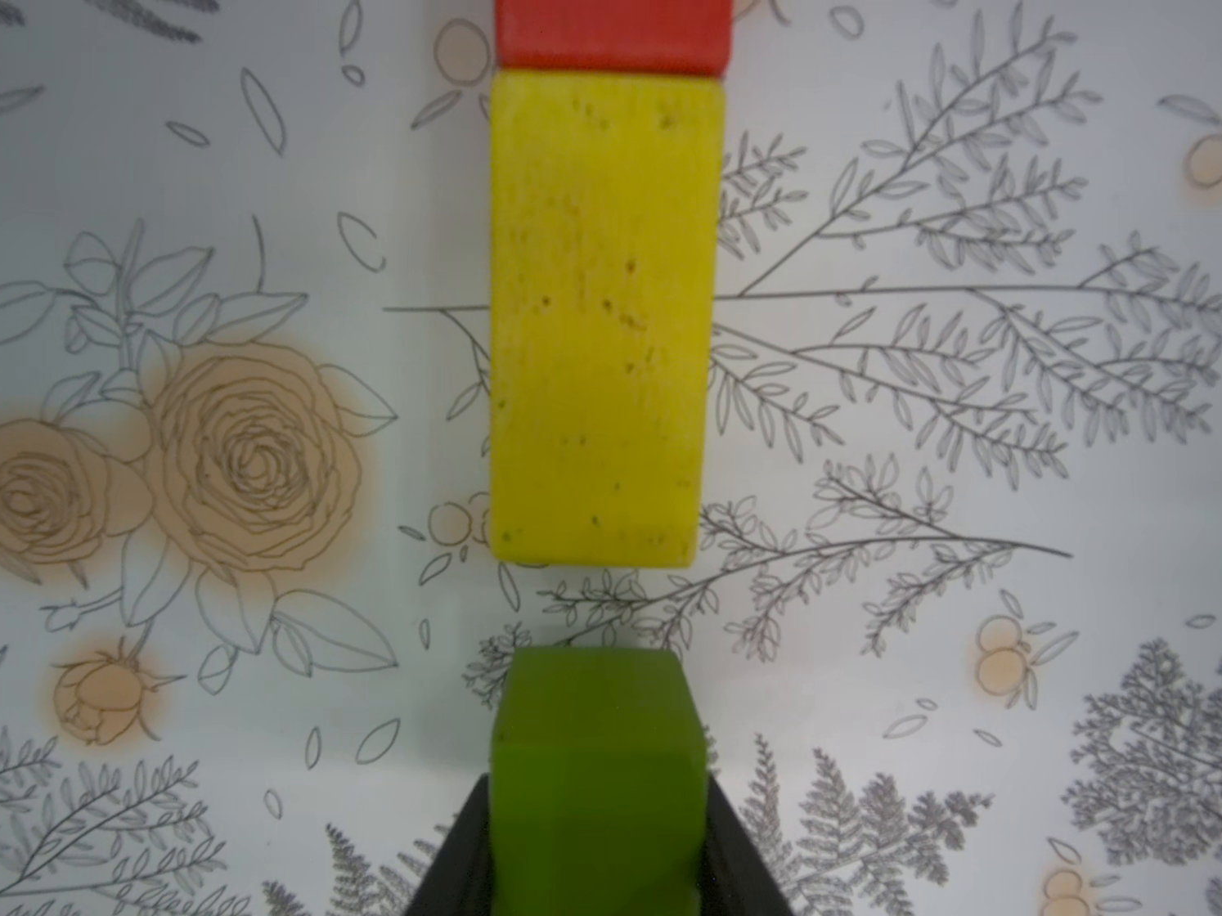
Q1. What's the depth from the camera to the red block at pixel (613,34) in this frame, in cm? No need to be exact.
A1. 7

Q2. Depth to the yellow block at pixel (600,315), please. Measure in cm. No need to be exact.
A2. 7

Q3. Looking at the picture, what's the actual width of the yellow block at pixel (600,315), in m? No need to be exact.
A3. 0.03

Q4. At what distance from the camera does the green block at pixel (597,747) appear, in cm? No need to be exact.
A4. 7

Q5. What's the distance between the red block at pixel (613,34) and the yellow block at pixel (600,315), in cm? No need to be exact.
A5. 3

